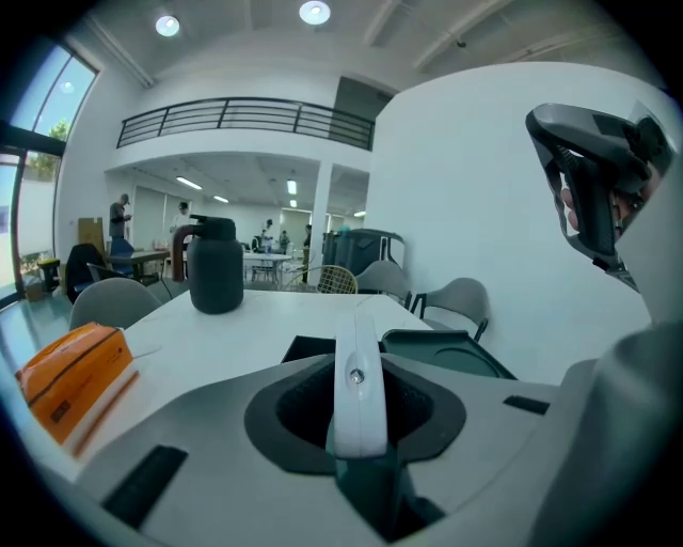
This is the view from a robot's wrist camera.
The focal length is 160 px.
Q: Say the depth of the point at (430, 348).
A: roughly 190 mm
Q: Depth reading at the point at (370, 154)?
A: roughly 2807 mm
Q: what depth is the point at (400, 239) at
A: roughly 1640 mm
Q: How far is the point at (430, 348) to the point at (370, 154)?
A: roughly 3644 mm
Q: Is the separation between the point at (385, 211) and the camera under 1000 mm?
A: no
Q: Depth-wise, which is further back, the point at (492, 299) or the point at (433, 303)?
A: the point at (433, 303)
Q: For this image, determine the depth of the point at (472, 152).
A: roughly 980 mm
